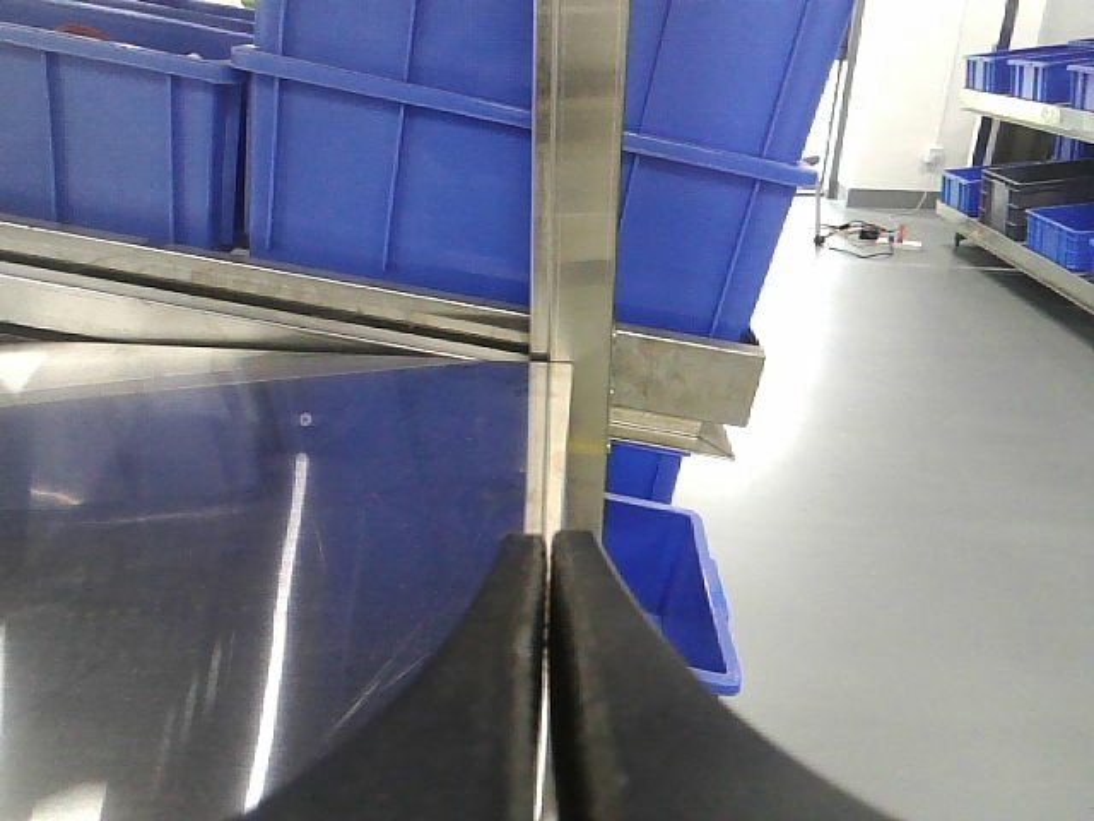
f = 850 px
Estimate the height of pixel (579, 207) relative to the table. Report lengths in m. ~0.123 m
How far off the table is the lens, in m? ~0.240 m
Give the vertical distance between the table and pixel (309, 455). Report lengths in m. ~0.000 m
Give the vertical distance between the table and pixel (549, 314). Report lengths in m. ~0.040 m
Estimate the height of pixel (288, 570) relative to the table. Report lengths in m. ~0.000 m
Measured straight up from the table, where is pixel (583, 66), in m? ~0.218 m
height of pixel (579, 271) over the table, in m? ~0.076 m
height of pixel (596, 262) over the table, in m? ~0.083 m
